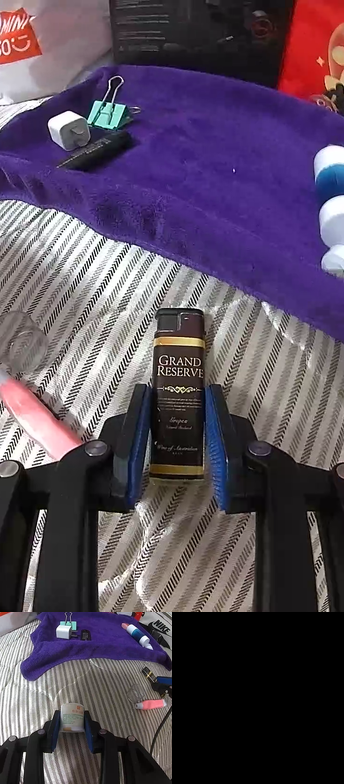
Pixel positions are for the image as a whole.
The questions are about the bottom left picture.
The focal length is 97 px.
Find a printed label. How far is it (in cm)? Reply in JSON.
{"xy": [72, 718], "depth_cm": 9.9}
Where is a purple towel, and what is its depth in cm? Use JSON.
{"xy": [98, 642], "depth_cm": 14.4}
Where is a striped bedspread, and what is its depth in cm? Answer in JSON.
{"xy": [10, 697], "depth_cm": 13.4}
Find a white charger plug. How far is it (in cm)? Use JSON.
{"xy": [62, 632], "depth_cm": 17.5}
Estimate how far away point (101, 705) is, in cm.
13.3
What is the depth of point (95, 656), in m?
0.17
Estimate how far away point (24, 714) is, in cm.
12.4
